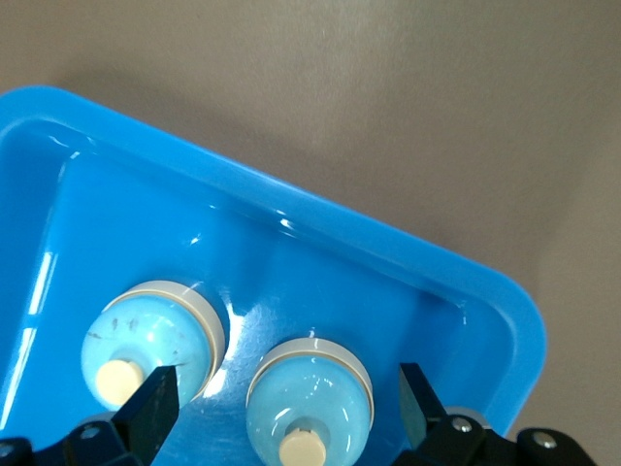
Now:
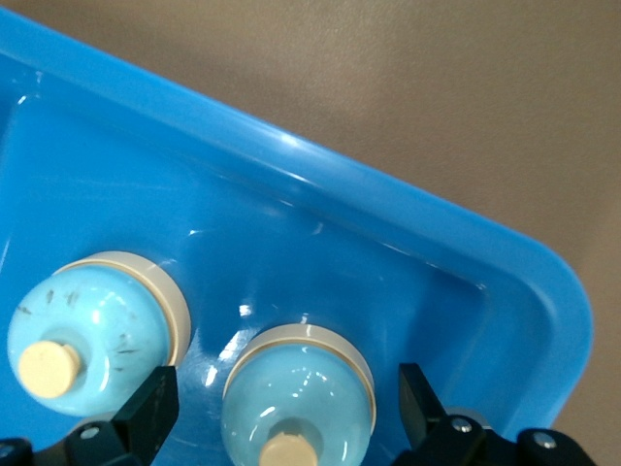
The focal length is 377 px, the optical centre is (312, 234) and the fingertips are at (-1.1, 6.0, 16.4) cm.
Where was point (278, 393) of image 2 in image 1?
[293, 396]
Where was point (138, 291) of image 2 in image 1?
[182, 314]
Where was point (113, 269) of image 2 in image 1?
[159, 297]
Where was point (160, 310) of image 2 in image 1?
[201, 328]
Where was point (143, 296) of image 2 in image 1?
[186, 318]
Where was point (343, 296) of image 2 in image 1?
[345, 314]
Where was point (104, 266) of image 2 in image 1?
[152, 294]
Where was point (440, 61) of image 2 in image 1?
[423, 120]
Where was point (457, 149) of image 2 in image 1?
[438, 191]
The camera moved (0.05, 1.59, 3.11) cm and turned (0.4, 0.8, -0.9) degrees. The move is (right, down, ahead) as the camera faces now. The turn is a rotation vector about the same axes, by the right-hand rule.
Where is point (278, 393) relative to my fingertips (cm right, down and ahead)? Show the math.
Same point in image 1: (293, 396)
Lens distortion: small
Corrected for the turn = (293, 396) rotated by (-0.4, -0.8, 0.9) degrees = (285, 399)
Disparity in x = 285 - 278 = 7 px, too small to triangulate
Depth ~ 13.0 cm
Right of the camera = (x - centre x) * depth / focal length = (278 - 312) * 13.0 / 377 = -1.2 cm
Down from the camera = (y - centre y) * depth / focal length = (393 - 234) * 13.0 / 377 = 5.5 cm
From the fingertips = (right, down, depth) - fingertips = (-1.2, 5.5, 13.0) - (-1.1, 6.0, 16.4) = (-0.1, -0.5, -3.4) cm
Would closing now pinch that exact spot? maybe
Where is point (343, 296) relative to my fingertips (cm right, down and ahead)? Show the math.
Same point in image 1: (345, 314)
Lens distortion: small
Corrected for the turn = (345, 314) rotated by (-0.4, -0.8, 0.9) degrees = (338, 317)
Disparity in y = 317 - 296 = 21 px
Pixels from centre = 317 - 234 = 83 px
Depth = (focal length * move down - pixels from centre * move ahead) / disparity = (377 * 1.59 - 83 * 3.11) / 21 = (599.43 - 258.13) / 21 = 341.3 / 21 = 16.3 cm
Right of the camera = (x - centre x) * depth / focal length = (343 - 312) * 16.3 / 377 = 1.3 cm
Down from the camera = (y - centre y) * depth / focal length = (296 - 234) * 16.3 / 377 = 2.7 cm
From the fingertips = (right, down, depth) - fingertips = (1.3, 2.7, 16.3) - (-1.1, 6.0, 16.4) = (2.4, -3.3, -0.1) cm
Would closing now pinch that exact spot? no
